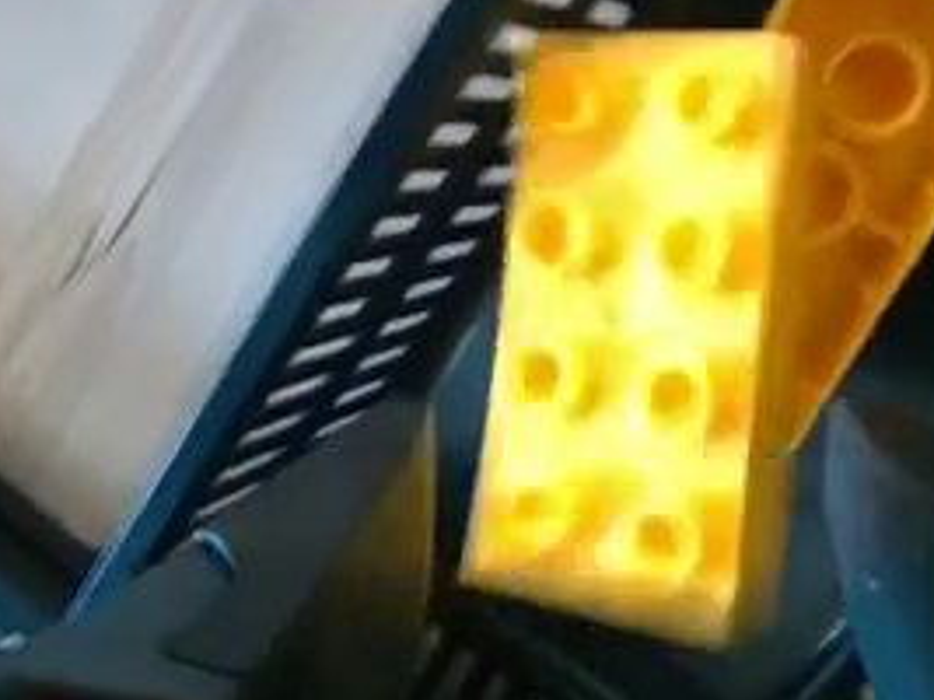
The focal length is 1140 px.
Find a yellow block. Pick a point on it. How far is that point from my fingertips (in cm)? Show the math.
Where the fingertips would meet: pixel (651, 457), depth ≈ 11.0 cm
Yellow block: pixel (634, 481), depth ≈ 12.7 cm
Forward = object depth − fingertip depth = 12.7 − 11.0 = 1.7 cm
Right of the fingertips ≈ 0.0 cm
Down from the fingertips ≈ 0.6 cm
Straight-line distance = √(forward² + right² + down²) = √(1.7² + 0.0² + 0.6²) = 1.8 cm
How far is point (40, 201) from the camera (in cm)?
20.2
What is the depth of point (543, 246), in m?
0.133
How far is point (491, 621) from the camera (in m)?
0.192
